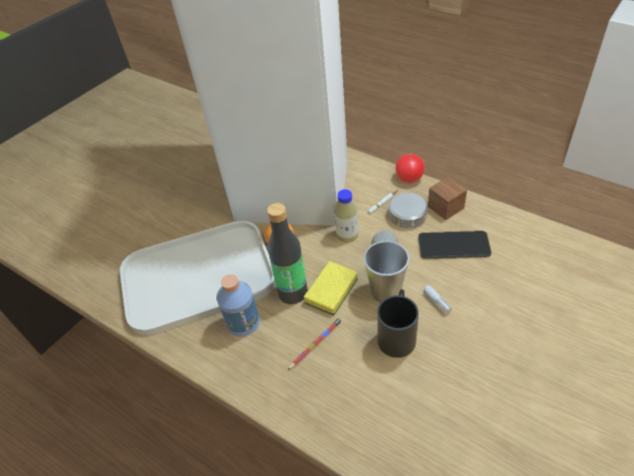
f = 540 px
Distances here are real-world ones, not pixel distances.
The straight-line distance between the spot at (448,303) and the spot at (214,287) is 46.6 cm.
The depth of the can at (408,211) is 115.6 cm.
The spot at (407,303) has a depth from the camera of 94.1 cm.
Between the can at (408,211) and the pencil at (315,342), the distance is 36.3 cm.
